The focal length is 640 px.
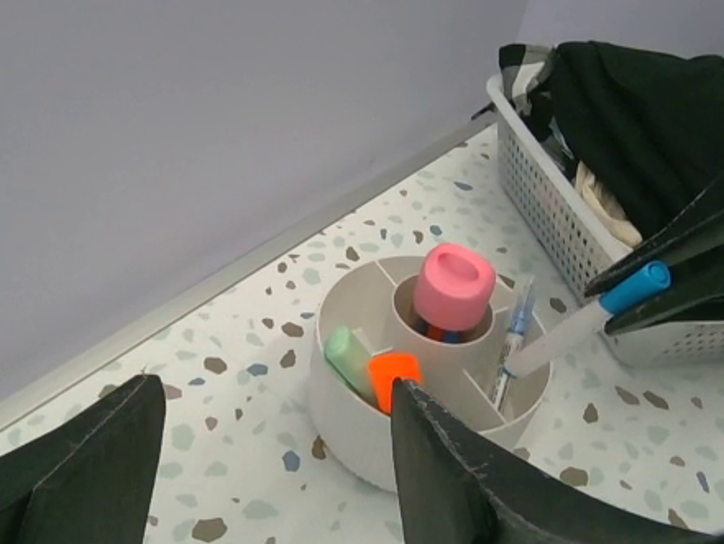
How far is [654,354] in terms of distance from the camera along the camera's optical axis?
51.5cm

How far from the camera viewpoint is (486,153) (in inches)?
29.91

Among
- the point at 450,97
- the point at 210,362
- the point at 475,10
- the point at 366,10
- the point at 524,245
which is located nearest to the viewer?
the point at 210,362

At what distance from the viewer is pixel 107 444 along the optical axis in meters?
0.102

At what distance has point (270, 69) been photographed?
51.0 cm

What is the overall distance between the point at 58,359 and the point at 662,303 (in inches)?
16.36

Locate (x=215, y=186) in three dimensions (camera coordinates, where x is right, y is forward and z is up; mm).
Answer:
(-122, 529, 71)

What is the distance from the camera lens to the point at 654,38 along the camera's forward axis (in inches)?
29.08

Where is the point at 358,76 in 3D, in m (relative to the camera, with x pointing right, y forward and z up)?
(-0.004, 0.611, 0.185)

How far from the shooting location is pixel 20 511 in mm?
71

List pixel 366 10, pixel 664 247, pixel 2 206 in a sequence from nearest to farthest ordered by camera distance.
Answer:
pixel 664 247, pixel 2 206, pixel 366 10

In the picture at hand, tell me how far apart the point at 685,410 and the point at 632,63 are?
0.301m

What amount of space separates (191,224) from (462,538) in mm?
479

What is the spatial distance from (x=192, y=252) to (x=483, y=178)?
33.9cm

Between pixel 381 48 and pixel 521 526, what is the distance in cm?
59.9

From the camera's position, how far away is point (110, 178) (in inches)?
17.16

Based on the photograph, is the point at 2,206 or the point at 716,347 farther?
the point at 716,347

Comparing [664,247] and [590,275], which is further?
[590,275]

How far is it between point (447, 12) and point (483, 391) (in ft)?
1.428

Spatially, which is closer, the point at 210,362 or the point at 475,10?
the point at 210,362

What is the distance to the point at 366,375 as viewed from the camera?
1.155 ft

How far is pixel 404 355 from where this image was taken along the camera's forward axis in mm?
342

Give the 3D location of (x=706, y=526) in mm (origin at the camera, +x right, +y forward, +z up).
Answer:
(231, 442, -171)
